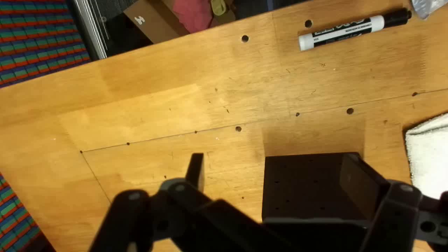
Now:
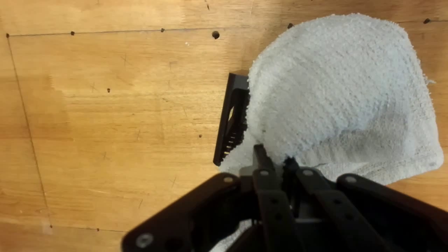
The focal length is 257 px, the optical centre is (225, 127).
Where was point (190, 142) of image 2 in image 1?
[236, 202]
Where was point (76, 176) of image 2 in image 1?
hidden
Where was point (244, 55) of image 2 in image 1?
[264, 139]
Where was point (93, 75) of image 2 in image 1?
[151, 168]
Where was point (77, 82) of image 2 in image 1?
[140, 175]
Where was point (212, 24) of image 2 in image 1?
[234, 122]
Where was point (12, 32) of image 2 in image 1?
[83, 149]
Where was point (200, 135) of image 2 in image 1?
[242, 197]
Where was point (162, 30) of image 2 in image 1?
[195, 132]
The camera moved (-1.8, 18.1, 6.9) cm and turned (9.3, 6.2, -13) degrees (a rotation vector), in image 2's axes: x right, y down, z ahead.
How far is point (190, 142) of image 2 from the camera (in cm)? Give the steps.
Match in image 1: (236, 202)
Lens distortion: small
Without the rotation = (236, 202) rotated by (-9.3, -6.2, 13) degrees = (185, 247)
Shift in y = 247 - 142 = 105 px
Pixels from centre = 247 - 127 = 120 px
Depth = (focal length · move down - pixels from centre · move ahead) / shift = (257 · 18.1 - 120 · 6.9) / 105 = (4651.7 - 828) / 105 = 3823.7 / 105 = 36.4 cm
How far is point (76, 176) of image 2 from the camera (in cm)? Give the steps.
Match in image 1: hidden, so can't triangulate
Depth by eye ≈ 40.4 cm
